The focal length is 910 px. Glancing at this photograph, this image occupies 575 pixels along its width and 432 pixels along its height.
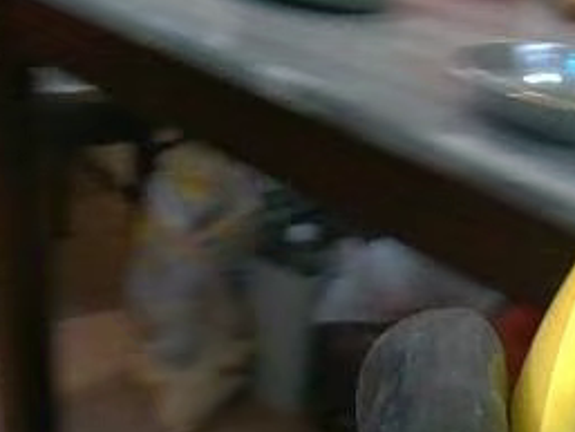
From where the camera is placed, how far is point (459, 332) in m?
0.08

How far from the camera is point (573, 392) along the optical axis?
6.8 cm

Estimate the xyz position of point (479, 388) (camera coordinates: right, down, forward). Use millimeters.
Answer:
(15, 14, 70)

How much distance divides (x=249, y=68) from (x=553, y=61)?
21.1 cm

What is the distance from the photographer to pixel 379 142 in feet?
1.92

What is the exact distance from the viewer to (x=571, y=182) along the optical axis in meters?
0.48

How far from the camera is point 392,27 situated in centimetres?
79.3

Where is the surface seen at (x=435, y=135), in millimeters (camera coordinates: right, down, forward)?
(86, -47, 529)

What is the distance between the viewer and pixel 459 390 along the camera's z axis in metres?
0.07

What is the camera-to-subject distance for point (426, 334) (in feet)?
0.26

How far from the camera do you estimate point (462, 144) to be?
519 millimetres

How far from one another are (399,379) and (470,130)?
0.48 meters

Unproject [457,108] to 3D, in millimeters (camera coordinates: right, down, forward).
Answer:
(108, -68, 573)

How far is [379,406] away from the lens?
71 mm
